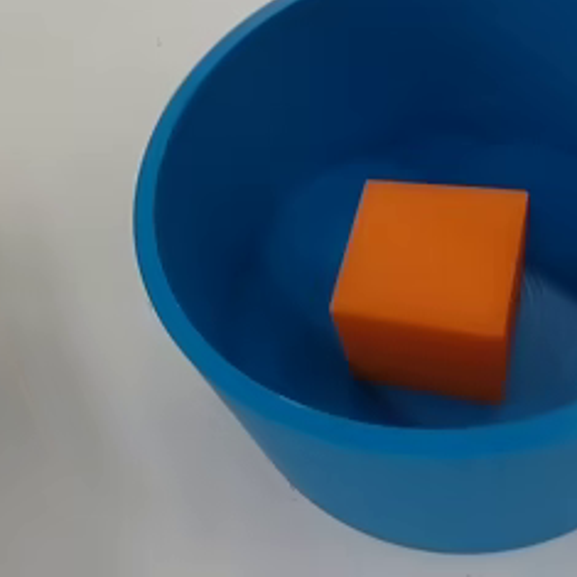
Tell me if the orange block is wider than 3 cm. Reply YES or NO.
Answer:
YES
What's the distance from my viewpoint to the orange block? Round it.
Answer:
approx. 23 cm
